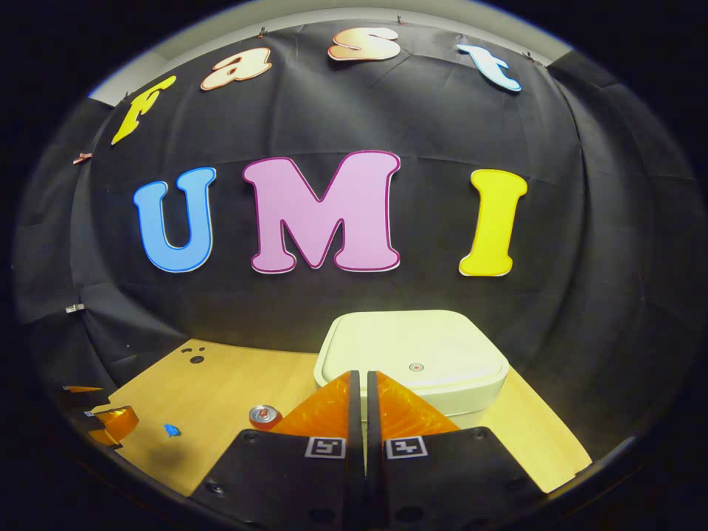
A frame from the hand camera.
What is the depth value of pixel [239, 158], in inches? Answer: 17.5 in or so.
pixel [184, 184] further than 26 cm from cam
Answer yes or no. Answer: Yes.
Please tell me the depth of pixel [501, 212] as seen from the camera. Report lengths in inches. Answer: Looks like 18.3 in.
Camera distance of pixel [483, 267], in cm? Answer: That's 51.7 cm.
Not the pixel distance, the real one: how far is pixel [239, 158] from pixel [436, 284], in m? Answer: About 0.572 m, straight-line.
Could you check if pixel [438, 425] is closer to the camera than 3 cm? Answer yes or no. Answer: No.
